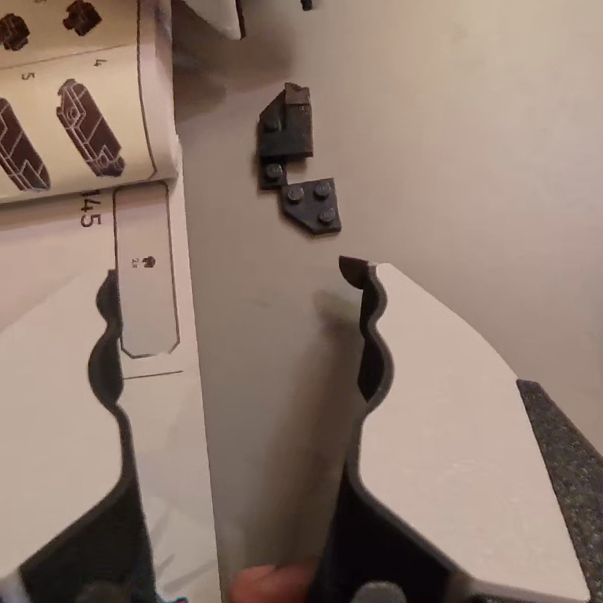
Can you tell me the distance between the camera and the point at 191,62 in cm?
17.4

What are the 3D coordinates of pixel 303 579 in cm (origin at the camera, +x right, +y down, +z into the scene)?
(0.0, 5.7, 11.1)

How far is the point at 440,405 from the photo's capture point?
8.9 cm

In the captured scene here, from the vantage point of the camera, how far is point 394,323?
0.351 ft

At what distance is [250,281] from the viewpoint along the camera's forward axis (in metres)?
0.159

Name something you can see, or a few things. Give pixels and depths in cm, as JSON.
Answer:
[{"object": "flat wedge plate", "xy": [313, 208], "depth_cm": 16.1}, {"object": "stepped black assembly", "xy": [285, 131], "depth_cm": 16.3}, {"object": "instruction booklet", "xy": [23, 288], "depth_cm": 15.5}]

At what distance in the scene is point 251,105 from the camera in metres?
0.171

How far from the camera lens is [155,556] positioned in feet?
0.463

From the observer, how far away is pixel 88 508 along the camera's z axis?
0.067 m

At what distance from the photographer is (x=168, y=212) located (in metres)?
0.160

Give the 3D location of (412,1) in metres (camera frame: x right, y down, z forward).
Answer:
(0.034, -0.096, 0.178)
